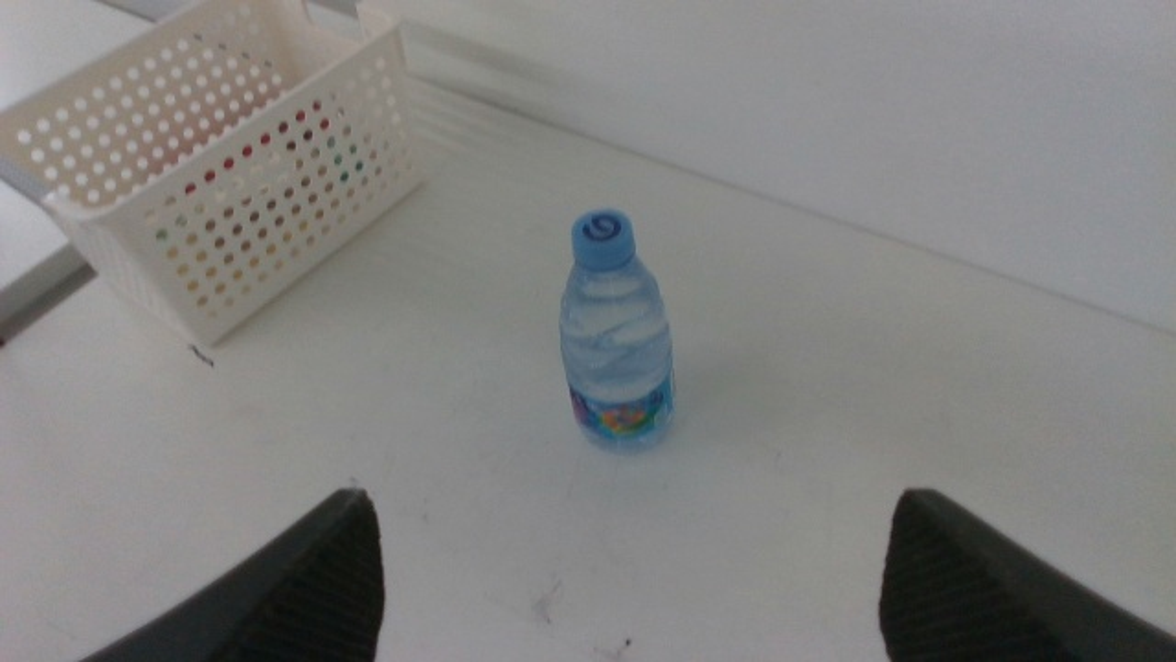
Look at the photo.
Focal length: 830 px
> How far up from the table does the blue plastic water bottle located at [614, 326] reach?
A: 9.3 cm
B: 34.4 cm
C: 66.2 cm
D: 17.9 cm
D
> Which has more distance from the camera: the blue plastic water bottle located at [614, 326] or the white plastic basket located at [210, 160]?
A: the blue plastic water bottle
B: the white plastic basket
B
